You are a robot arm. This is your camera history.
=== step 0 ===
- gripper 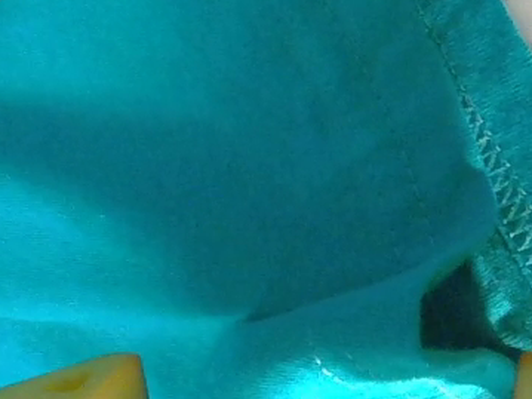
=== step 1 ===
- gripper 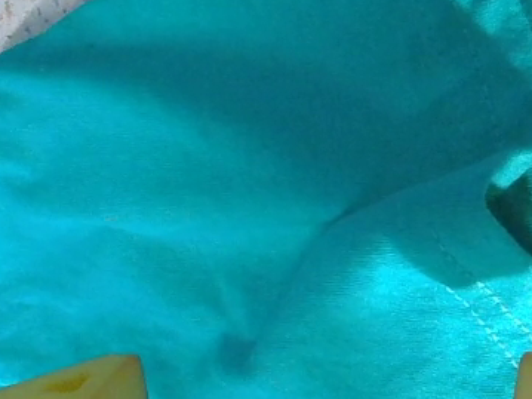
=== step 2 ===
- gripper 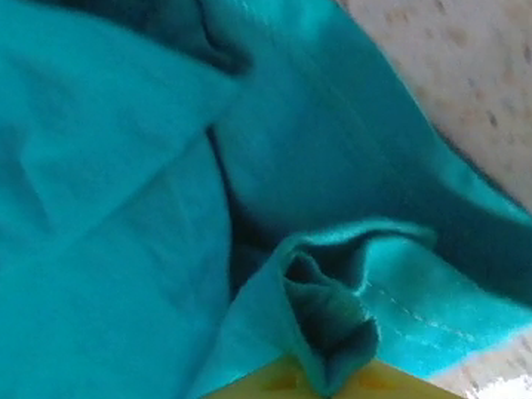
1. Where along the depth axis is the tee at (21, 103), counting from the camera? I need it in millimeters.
~163 mm
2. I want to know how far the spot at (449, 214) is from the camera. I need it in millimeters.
~111 mm
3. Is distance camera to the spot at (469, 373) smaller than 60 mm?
No
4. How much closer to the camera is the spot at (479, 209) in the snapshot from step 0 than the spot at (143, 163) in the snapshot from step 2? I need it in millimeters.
56 mm
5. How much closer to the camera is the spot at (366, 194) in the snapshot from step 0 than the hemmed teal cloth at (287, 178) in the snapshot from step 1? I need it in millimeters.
27 mm
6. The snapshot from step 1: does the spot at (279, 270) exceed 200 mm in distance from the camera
No
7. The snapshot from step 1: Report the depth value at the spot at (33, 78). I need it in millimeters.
~157 mm
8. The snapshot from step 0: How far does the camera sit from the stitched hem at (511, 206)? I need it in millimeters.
~88 mm
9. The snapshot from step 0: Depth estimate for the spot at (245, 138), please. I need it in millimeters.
~109 mm
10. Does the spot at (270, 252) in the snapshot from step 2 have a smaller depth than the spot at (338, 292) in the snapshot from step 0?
No
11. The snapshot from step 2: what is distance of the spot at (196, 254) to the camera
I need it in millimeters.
~158 mm
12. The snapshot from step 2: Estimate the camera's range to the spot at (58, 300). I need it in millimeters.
~220 mm
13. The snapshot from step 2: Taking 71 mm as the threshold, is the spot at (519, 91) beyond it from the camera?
Yes
